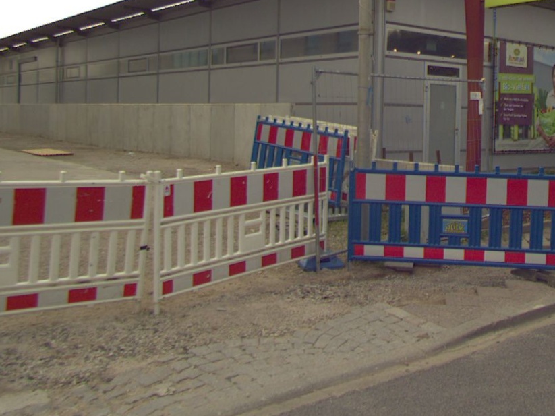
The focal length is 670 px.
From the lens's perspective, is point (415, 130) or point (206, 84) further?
point (206, 84)

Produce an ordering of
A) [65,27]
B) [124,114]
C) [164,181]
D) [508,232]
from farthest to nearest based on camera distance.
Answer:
[65,27] → [124,114] → [164,181] → [508,232]

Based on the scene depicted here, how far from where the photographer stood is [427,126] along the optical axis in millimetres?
14782

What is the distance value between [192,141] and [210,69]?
5556mm

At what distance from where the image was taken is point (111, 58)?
88.4ft

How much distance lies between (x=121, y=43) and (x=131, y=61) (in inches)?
45.1

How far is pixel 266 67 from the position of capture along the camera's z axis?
689 inches

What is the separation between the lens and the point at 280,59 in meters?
17.0

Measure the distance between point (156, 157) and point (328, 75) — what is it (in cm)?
421

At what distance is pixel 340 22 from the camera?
14.8 metres

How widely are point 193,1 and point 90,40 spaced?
33.1ft

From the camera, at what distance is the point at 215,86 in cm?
1986

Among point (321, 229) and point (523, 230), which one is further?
point (523, 230)

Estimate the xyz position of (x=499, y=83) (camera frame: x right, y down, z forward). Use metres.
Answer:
(5.50, -2.95, 15.92)

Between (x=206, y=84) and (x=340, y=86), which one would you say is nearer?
(x=340, y=86)

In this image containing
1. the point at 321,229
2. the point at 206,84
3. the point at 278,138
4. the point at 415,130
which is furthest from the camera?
the point at 206,84

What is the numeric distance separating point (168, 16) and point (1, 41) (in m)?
17.9

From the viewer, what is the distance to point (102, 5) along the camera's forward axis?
22775 millimetres

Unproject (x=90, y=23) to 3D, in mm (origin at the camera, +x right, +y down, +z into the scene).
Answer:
(-7488, -7192, 27772)

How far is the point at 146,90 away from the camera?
79.2 ft

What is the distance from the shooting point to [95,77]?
28.5 meters

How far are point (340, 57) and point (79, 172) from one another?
6250mm

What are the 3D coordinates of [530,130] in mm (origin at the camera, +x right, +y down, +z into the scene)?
(6562, -1897, 16642)
